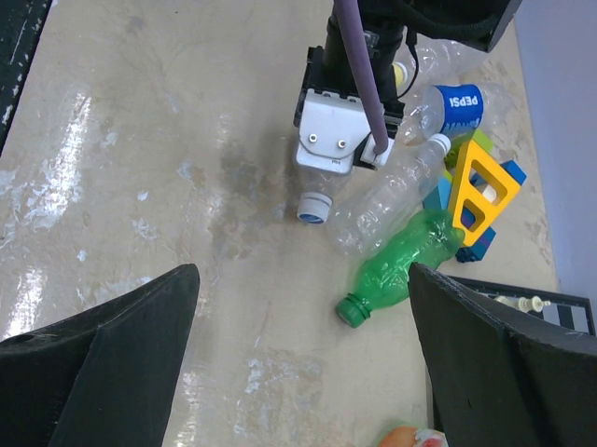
Moving left or right — which one takes the gripper toward the green bottle at (x=430, y=241)?

Right.

Horizontal direction for moving the green bottle at (x=430, y=241) to the white bottle cap at (x=313, y=205)? (left/right)

Left.

After a forward step of 40 cm, would the gripper's fingertips sit beyond the white bottle cap at (x=313, y=205)?

Yes.

Can you tell me whether moving the gripper 20 cm forward would bring its fingertips beyond the green bottle at (x=430, y=241)?

Yes.

